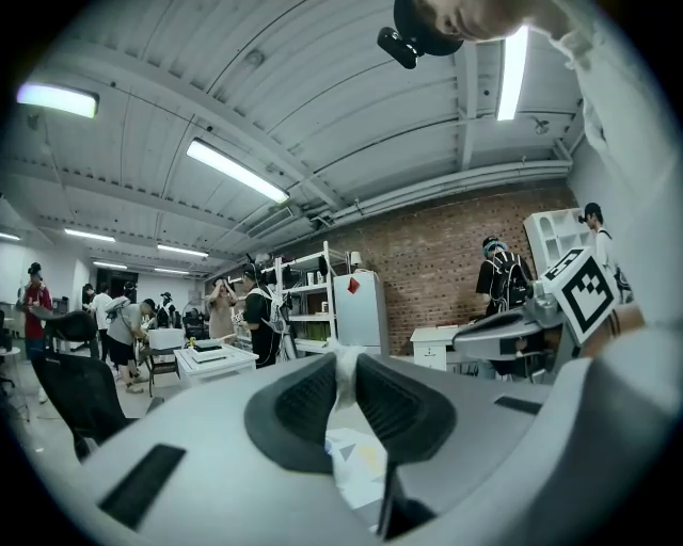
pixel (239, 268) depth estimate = 447.7cm
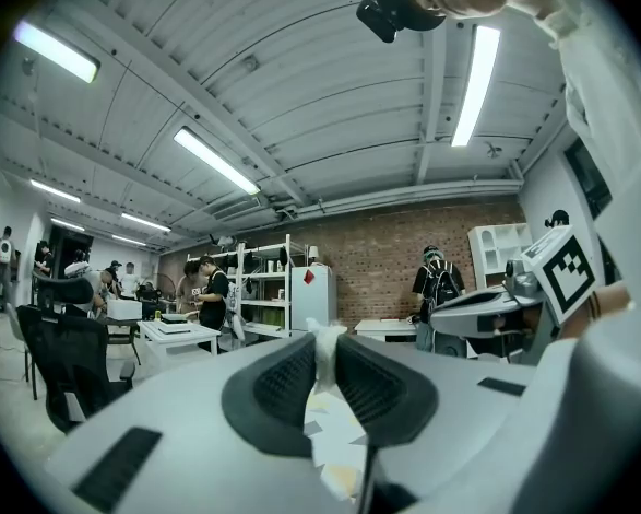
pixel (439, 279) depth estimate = 125.7cm
